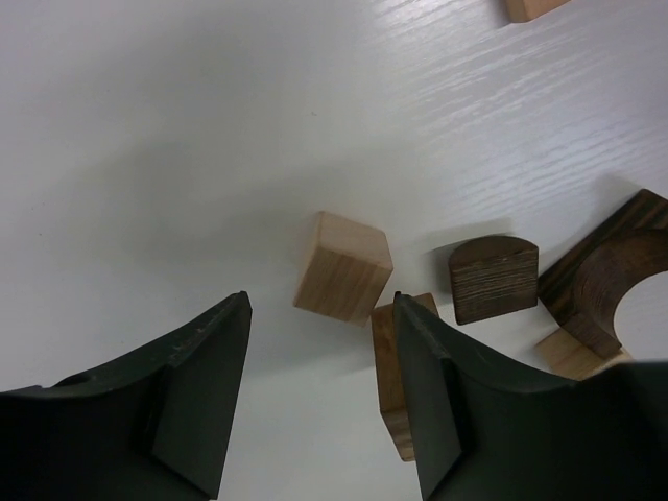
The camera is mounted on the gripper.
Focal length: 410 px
The tan cube at (341, 266) from pixel (314, 287), distance? (Unit: millimetres) Leave out the unit.
Answer: 13
What's the camera depth reading for pixel (268, 76)? (Unit: millimetres) Leave out the unit.
Answer: 143
Identify the one closer to the camera: pixel (63, 278) or the tan cube at (341, 266).
Answer: tan cube at (341, 266)
distance from camera to pixel (314, 287)? (Unit: millimetres) Leave out the unit.
Answer: 151
I'd like to know the distance between pixel (113, 443) and pixel (268, 76). (Unit: millimetres) Leave out the unit.
Answer: 123
Camera distance of pixel (161, 293)? (Unit: millimetres) Leave out the unit.
Answer: 187
does the camera sit more than 27mm from pixel (113, 443)
(Y/N)
Answer: Y
Is pixel (254, 236) in excess of 370mm from the lens? (Y/N)
Answer: N
